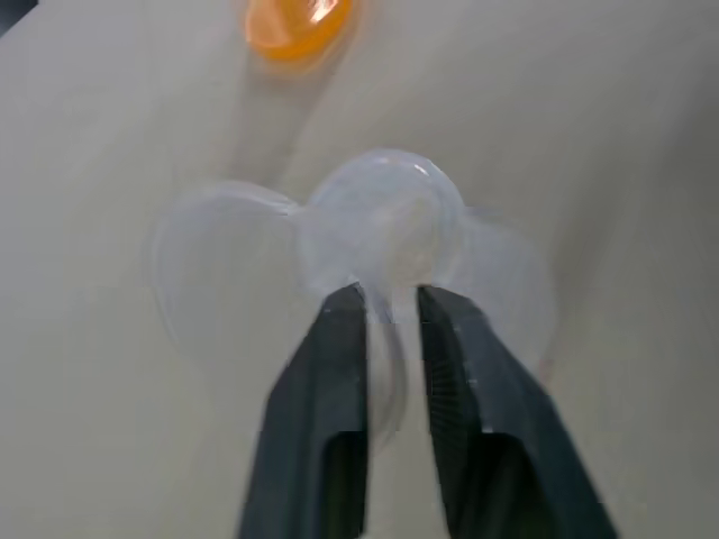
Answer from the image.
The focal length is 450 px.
For the point at (420, 291) and the point at (555, 429), which is farther from the camera? Answer in a sentence. -> Comparing the point at (555, 429) and the point at (420, 291), the more distant object is the point at (420, 291).
